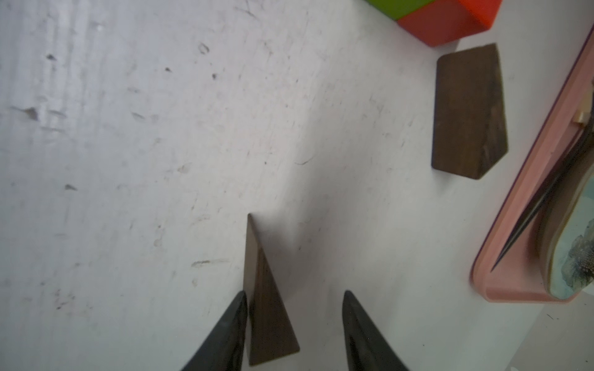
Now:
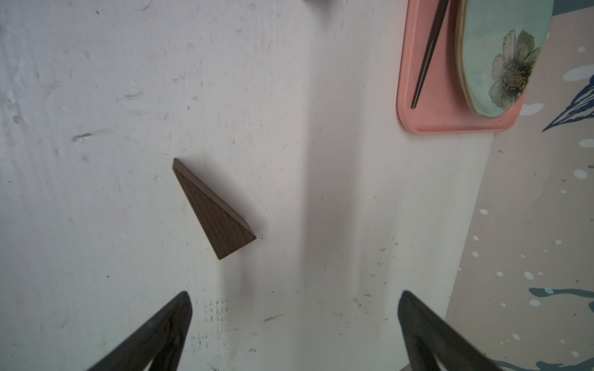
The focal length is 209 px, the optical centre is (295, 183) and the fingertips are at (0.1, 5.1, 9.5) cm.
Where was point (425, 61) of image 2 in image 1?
[516, 230]
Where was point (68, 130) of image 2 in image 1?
[193, 255]
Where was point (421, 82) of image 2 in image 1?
[505, 249]
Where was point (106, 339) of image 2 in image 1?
out of view
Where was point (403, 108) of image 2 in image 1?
[482, 270]
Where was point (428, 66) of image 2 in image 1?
[519, 235]
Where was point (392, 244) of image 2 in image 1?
out of view
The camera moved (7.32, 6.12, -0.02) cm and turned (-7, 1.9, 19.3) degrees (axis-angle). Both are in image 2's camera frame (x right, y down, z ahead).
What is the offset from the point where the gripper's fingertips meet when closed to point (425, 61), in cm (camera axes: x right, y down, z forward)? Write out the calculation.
Same point in image 1: (516, 230)
Lens distortion: small
With the camera's turn undone = (516, 230) rotated by (7, -1.9, -19.3) degrees = (501, 132)
Shift in x = 501 - 425 = 76 px
Pixels from centre = 501 - 295 = 206 px
Depth = (focal length * move right - pixels from centre * move ahead) / shift = (209 * 7.32 - 206 * (-0.02)) / 76 = (1529.88 - (-4.12)) / 76 = 1534 / 76 = 20.2 cm
Right of the camera ≈ 12.6 cm
Down from the camera ≈ -11.1 cm
From the fingertips = (right, down, depth) - fingertips = (12.6, -11.1, 20.2) - (0.1, 5.1, 9.5) = (12.5, -16.2, 10.7) cm
Between the fingers? no
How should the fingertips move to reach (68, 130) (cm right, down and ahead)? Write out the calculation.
Same point in image 1: (193, 255)
Lens distortion: small
With the camera's turn undone = (193, 255) rotated by (7, -1.9, -19.3) degrees = (214, 258)
Shift in x = 214 - 68 = 146 px
Pixels from centre = 214 - 295 = -81 px
Depth = (focal length * move right - pixels from centre * move ahead) / shift = (209 * 7.32 - (-81) * (-0.02)) / 146 = (1529.88 - 1.62) / 146 = 1528.26 / 146 = 10.5 cm
Right of the camera ≈ -11.5 cm
Down from the camera ≈ -2.5 cm
From the fingertips = (right, down, depth) - fingertips = (-11.5, -2.5, 10.5) - (0.1, 5.1, 9.5) = (-11.6, -7.6, 1.0) cm
Between the fingers? no
